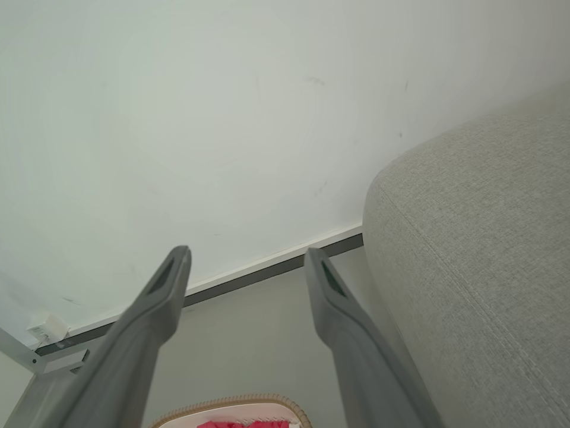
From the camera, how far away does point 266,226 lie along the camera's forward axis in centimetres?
75.5

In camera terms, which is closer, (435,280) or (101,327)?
(435,280)

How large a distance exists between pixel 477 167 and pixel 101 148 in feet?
2.237

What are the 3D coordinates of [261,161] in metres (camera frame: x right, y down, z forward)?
(-0.056, -0.119, 0.666)

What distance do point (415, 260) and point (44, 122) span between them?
74.5 centimetres

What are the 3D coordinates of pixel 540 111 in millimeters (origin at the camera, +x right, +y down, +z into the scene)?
(279, -112, 345)

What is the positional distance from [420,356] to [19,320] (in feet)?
3.963

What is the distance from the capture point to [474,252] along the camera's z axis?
0.852ft

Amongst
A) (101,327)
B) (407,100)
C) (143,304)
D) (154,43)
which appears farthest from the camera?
(101,327)

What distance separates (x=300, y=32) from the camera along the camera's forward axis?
0.553 meters

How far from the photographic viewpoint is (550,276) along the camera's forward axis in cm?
21.0

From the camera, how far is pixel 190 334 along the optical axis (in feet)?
2.535

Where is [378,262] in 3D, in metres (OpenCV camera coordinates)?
(0.126, 0.066, 0.408)

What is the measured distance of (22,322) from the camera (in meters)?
0.860

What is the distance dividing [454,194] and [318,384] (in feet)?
1.414

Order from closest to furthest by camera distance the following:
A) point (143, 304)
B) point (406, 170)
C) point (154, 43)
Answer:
1. point (143, 304)
2. point (406, 170)
3. point (154, 43)

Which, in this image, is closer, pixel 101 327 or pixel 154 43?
pixel 154 43

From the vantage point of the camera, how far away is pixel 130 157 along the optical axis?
631 mm

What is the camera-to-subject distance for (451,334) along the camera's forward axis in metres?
0.249

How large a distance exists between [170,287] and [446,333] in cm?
25.7

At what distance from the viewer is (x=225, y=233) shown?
0.755 metres

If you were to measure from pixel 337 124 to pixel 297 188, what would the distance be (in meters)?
0.165
